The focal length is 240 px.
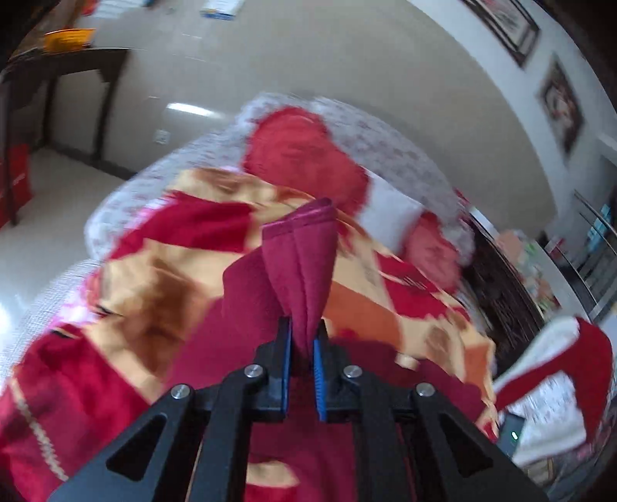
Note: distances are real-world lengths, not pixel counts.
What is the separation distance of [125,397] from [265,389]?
7.00 inches

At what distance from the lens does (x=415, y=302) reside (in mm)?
495

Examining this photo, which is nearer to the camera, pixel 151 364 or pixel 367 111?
pixel 151 364

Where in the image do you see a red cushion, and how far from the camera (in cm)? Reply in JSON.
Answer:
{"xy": [301, 162], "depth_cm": 69.8}

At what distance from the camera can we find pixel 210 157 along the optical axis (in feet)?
2.14

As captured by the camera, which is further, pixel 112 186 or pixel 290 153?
pixel 112 186

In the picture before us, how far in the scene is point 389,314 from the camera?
16.09 inches

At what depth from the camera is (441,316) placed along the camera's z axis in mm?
504

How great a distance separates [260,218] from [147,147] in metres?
1.27

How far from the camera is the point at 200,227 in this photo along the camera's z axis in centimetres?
30.5

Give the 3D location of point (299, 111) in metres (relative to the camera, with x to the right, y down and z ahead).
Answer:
(0.006, -0.564, 0.749)

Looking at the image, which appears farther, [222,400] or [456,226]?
[456,226]

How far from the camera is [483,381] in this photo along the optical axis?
535 mm

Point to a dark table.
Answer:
(80, 62)

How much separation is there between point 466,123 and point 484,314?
1125mm

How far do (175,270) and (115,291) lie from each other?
87 millimetres

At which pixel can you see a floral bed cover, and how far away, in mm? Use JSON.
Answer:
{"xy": [386, 143], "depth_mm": 825}

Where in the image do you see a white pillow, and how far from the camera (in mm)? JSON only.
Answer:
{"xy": [390, 216], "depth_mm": 817}

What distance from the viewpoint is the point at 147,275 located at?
23.9 centimetres

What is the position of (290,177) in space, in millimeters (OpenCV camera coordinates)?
(-21, -263, 685)

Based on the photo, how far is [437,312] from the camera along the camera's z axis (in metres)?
0.51
